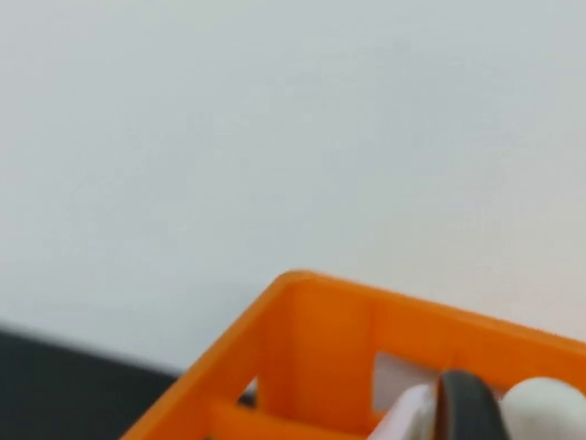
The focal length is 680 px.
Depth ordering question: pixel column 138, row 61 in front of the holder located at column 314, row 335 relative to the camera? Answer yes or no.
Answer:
No.
